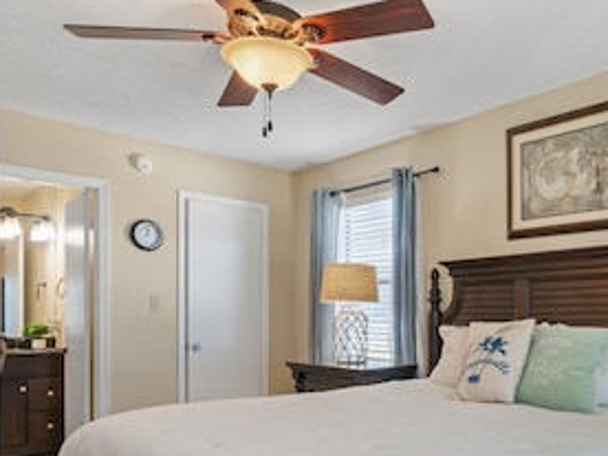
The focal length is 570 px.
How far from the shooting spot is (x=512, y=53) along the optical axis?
9.38 ft

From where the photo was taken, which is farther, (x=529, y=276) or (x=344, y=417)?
(x=529, y=276)

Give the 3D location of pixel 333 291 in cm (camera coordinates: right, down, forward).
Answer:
(23, 45, 398)

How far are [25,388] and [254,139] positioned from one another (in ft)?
9.09

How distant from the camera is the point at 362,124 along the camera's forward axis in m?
4.06

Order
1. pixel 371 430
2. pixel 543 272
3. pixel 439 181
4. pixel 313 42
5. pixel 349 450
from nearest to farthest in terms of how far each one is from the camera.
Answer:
pixel 349 450, pixel 371 430, pixel 313 42, pixel 543 272, pixel 439 181

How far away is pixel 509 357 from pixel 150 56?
2.37 metres

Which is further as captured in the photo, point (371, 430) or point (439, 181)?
point (439, 181)

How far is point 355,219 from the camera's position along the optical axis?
188 inches

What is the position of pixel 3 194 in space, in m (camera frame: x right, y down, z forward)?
(-2.89, -0.24, 6.88)

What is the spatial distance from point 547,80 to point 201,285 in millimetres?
3118

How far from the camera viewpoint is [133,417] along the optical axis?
2.20 m

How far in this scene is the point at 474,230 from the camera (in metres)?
3.63

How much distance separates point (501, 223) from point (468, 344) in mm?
907

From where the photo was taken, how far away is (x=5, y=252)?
22.0ft

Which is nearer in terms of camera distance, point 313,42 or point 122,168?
point 313,42

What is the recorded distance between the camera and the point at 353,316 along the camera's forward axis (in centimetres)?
452

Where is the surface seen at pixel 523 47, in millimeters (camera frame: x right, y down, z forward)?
(1091, -888, 2777)

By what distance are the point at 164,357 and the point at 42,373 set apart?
120 centimetres

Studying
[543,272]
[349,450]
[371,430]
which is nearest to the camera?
[349,450]

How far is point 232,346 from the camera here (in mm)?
5011

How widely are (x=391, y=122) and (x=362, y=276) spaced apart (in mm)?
1069

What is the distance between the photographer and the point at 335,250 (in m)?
4.81
